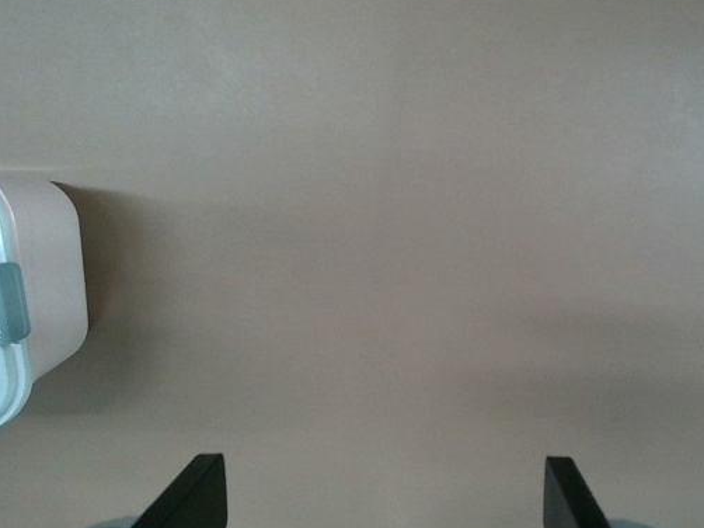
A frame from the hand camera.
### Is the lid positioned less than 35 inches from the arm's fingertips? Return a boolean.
true

